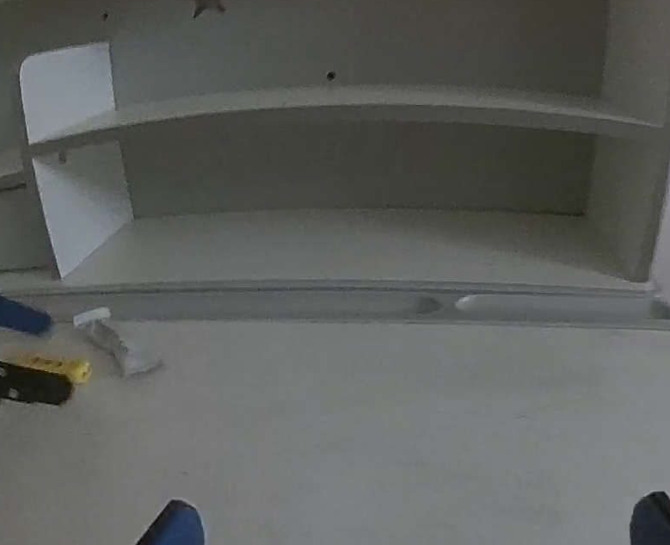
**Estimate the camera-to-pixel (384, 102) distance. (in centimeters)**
33.4 centimeters

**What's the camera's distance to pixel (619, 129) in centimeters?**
31.0 centimeters

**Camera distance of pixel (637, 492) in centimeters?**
18.2 centimeters

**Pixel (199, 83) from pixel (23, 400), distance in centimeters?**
35.1 centimeters

